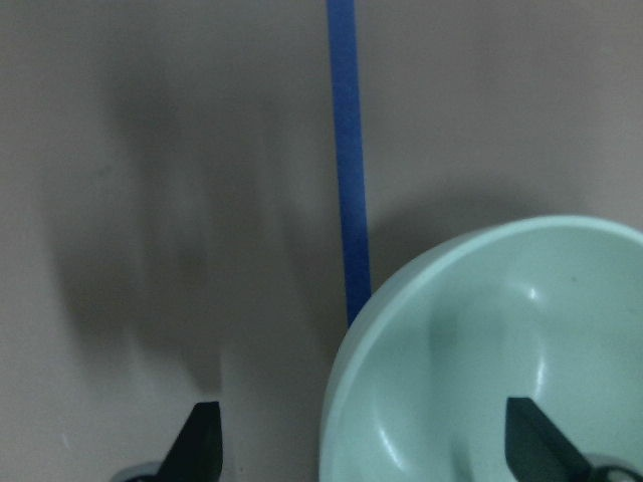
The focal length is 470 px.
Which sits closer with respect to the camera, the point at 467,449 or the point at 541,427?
the point at 541,427

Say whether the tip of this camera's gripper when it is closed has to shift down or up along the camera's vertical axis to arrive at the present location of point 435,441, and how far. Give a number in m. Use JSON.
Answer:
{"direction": "down", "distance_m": 0.019}

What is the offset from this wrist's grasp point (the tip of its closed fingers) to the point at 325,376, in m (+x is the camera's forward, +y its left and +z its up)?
(0.017, 0.012, 0.007)

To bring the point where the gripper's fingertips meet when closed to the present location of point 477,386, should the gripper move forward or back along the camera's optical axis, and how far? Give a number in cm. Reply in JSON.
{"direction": "forward", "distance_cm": 2.1}

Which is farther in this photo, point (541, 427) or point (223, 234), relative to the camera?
point (223, 234)

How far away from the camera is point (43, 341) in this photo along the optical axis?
15.5 cm

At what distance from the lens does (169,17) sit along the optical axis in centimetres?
15.0

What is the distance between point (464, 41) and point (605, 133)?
0.235ft

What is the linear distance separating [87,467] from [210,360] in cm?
5.6

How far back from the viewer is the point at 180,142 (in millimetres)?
156

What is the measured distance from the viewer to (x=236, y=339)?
168 millimetres

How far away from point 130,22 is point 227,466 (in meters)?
0.16

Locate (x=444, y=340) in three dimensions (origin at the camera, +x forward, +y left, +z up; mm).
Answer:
(175, -45, -37)

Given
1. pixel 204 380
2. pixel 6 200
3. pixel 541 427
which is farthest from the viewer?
pixel 204 380

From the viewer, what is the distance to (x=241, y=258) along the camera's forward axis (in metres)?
0.17

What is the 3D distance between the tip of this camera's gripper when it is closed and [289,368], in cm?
3.1

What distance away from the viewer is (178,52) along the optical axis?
15.2cm

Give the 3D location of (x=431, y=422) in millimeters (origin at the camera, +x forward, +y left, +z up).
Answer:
(178, -41, -69)

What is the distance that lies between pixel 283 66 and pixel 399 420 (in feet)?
0.44

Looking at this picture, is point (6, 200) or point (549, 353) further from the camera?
point (549, 353)

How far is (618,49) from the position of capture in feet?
0.61

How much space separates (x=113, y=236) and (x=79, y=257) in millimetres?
13

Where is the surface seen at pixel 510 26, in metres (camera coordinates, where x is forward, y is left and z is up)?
(0.175, -0.070, 0.082)

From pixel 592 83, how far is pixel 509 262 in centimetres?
8.5

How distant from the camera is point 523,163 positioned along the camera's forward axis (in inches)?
7.24

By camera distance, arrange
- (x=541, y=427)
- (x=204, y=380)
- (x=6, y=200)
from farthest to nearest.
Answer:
(x=204, y=380), (x=6, y=200), (x=541, y=427)

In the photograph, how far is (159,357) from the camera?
0.16 m
